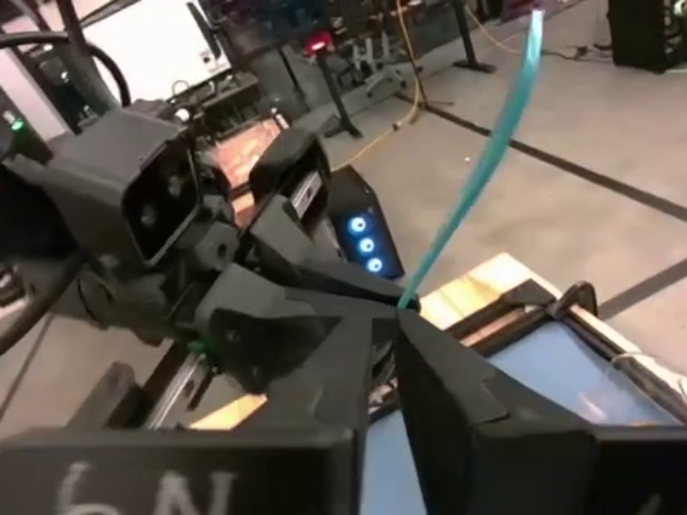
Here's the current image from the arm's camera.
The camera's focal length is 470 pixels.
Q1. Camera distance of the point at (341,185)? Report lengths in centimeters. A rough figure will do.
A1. 226 cm.

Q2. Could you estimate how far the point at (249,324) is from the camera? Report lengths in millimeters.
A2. 183 mm.

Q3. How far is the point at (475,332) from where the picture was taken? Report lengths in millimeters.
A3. 704 mm.

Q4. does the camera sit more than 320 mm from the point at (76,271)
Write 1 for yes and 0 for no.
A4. 0

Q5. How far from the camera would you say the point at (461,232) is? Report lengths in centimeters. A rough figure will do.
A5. 241 cm.

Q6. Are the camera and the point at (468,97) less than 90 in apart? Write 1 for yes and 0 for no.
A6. 0

